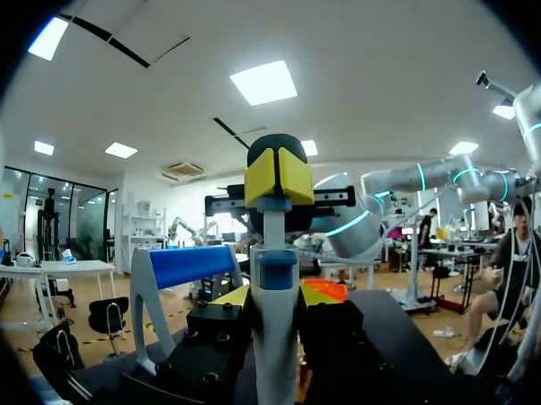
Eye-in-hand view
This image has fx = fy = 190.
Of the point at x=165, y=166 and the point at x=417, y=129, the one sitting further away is the point at x=165, y=166.
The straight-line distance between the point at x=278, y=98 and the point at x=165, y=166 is 10 feet.
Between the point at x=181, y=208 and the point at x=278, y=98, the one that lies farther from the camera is the point at x=181, y=208.
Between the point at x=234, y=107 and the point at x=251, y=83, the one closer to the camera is the point at x=251, y=83.
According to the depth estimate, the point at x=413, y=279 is 6 feet from the camera.
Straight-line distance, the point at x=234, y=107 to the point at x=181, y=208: 14 feet.
